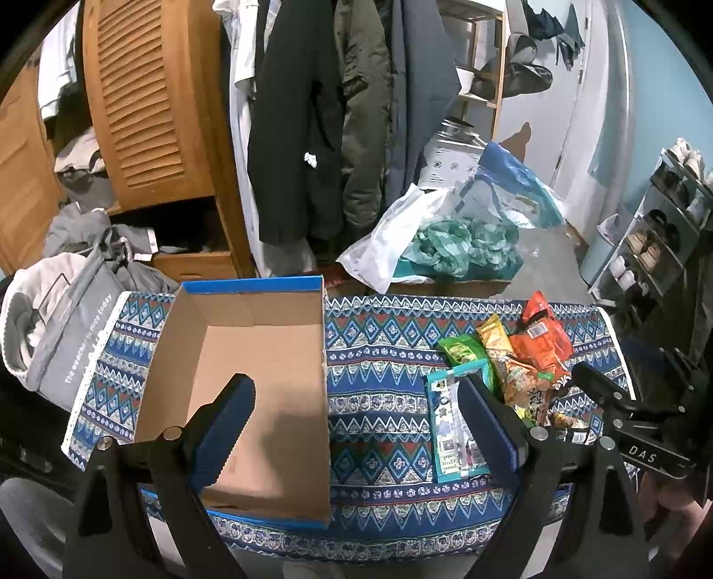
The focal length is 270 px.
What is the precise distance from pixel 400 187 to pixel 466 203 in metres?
0.187

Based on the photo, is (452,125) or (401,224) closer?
(401,224)

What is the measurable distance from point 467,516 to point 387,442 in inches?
6.08

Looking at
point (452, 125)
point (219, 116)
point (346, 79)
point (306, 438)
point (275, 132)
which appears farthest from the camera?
point (452, 125)

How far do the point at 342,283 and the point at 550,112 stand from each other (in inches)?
66.89

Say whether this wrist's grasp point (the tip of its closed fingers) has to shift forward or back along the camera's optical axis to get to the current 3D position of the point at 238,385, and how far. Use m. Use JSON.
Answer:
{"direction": "back", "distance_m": 0.034}

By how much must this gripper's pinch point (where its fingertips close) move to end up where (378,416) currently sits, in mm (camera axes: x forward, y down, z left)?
(206, 118, -31)

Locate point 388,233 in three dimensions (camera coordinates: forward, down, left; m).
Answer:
(0.572, -0.142, -0.072)

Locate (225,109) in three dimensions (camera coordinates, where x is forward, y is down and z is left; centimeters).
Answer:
(52.9, -50.0, 33.9)

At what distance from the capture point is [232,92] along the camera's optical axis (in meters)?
0.437

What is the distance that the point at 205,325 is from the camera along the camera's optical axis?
426 millimetres

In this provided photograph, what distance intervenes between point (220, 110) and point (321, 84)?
298mm

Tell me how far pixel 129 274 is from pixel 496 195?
1.067 metres

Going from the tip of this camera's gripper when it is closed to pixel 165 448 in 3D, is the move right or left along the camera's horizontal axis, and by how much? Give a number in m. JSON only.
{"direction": "left", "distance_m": 0.057}

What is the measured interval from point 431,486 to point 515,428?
297 millimetres

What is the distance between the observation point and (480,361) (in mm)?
351

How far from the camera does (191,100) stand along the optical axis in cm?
41.5

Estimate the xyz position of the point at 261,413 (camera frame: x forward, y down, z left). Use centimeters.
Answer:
(35.1, 16.2, 13.3)

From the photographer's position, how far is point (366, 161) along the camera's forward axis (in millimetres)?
485

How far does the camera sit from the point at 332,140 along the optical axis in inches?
19.74

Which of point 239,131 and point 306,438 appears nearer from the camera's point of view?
point 306,438

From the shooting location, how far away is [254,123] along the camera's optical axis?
0.462 meters

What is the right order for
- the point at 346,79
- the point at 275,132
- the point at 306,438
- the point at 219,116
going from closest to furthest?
the point at 306,438 < the point at 346,79 < the point at 275,132 < the point at 219,116

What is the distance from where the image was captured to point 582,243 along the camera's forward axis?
4.301 feet

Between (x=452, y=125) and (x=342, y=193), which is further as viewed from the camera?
(x=452, y=125)

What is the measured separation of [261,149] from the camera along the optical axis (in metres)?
0.492

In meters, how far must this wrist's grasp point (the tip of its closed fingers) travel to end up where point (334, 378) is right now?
0.276
